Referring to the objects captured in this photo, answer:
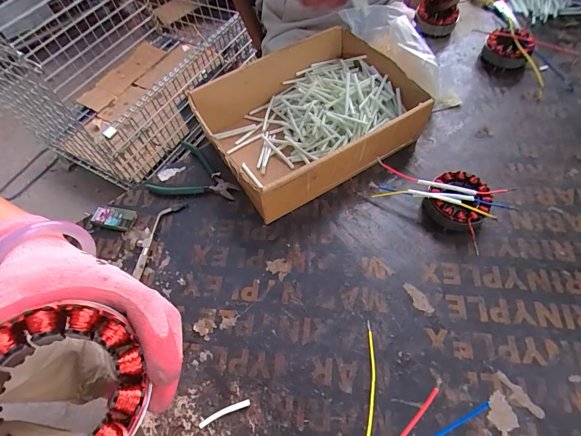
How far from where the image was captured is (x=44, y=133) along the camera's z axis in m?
1.165

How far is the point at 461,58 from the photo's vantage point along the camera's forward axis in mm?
666

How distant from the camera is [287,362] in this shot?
1.327 ft

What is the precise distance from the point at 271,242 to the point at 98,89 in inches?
53.57

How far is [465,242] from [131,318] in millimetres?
448

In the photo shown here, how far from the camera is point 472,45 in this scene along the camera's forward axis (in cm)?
67.7

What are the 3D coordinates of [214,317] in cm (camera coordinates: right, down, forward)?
(-10.2, 13.5, 43.8)

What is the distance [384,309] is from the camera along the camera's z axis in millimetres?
431

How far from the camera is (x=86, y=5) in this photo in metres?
1.337

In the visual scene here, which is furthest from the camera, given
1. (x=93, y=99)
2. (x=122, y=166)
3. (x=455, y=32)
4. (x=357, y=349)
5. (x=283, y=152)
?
(x=93, y=99)

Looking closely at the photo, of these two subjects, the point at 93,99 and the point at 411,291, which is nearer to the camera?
the point at 411,291

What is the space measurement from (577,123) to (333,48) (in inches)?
17.85

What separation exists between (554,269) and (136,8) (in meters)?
2.048

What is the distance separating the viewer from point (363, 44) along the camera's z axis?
1.925ft

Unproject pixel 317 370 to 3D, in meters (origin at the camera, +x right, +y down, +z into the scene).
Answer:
(0.033, 0.186, 0.397)

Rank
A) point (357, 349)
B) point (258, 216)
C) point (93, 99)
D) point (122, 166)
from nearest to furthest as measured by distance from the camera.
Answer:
point (357, 349), point (258, 216), point (122, 166), point (93, 99)

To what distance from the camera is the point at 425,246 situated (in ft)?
1.549

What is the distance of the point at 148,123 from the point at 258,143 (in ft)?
2.080

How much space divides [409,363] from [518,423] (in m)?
0.124

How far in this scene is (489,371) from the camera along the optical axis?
386mm

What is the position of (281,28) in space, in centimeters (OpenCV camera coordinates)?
(-2.7, -54.5, 93.0)

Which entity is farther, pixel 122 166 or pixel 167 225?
pixel 122 166

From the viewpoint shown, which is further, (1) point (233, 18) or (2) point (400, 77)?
(1) point (233, 18)
